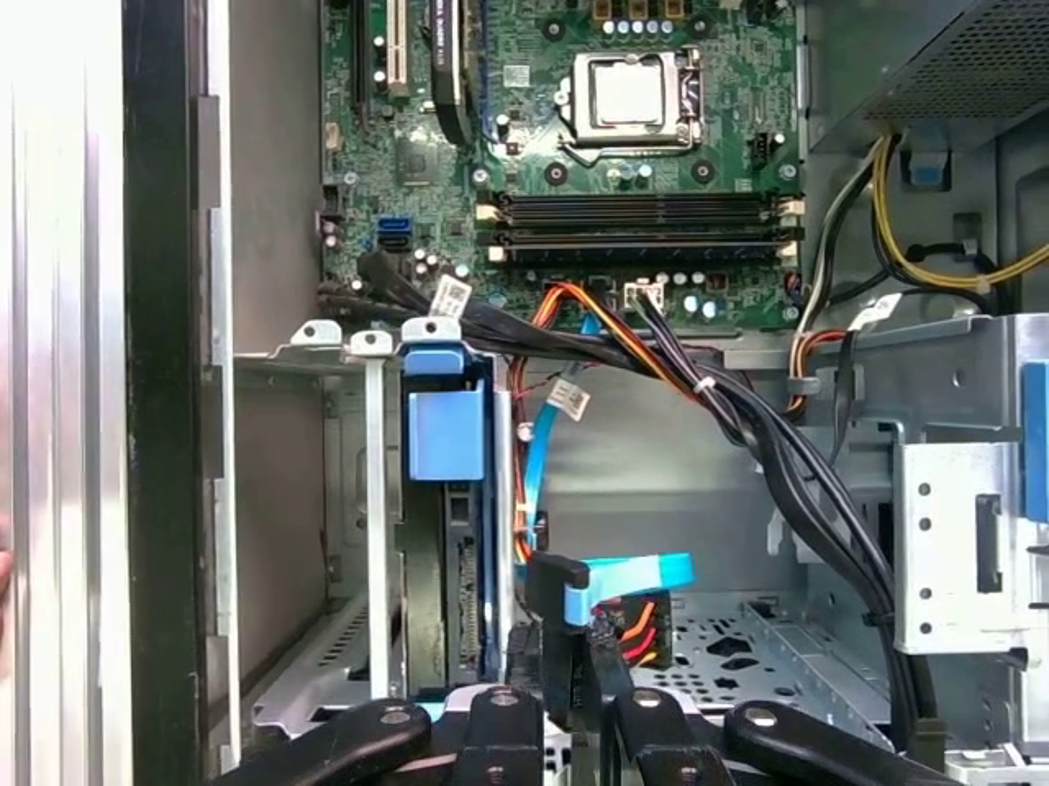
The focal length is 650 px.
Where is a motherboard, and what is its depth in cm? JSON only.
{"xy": [518, 146], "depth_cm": 32.9}
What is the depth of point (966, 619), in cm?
18.5
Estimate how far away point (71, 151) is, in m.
0.351
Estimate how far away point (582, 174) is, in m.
0.331
